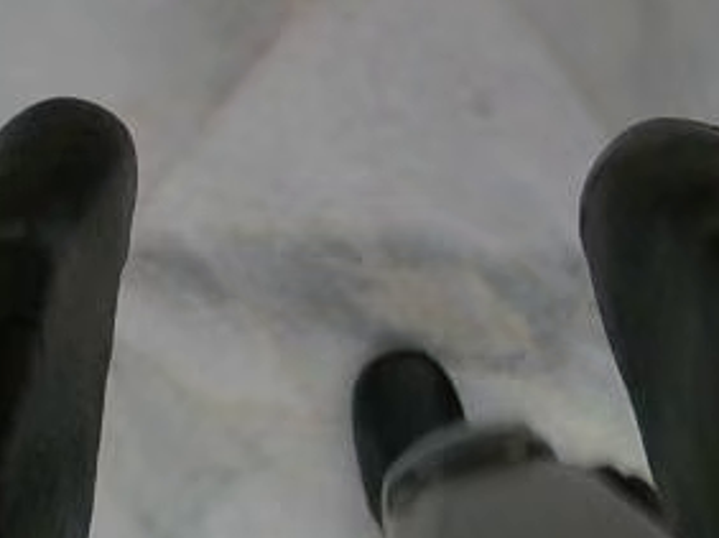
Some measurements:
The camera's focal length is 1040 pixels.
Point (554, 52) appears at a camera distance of 68 cm.
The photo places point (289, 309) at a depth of 69 cm.
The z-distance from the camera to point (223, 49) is 68 cm.
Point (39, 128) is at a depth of 10 cm.
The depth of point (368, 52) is 68 cm.
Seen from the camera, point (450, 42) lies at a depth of 68 cm.
